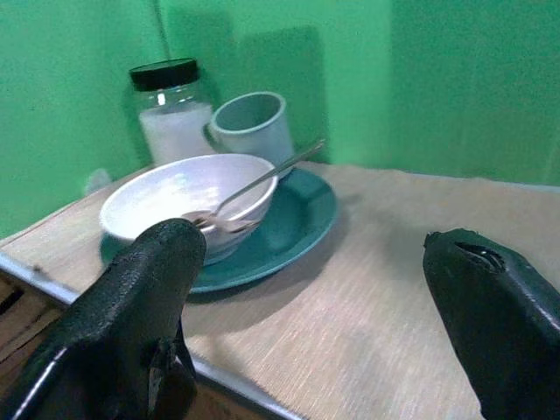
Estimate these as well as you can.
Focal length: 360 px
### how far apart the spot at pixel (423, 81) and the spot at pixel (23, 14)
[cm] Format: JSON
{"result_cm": 46.1}

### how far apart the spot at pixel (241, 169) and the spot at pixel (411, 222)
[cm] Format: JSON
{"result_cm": 17.5}

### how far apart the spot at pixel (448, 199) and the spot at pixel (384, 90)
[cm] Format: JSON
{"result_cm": 14.0}

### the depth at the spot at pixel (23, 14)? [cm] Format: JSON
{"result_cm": 41.3}

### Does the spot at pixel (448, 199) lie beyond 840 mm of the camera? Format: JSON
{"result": false}

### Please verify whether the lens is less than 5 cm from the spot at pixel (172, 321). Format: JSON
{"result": false}

